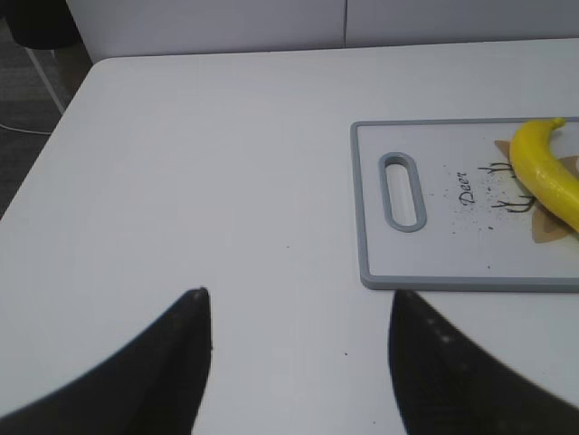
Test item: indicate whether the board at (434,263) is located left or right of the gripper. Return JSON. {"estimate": "right"}
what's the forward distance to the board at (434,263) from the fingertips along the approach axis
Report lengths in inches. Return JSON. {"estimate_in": 10.0}
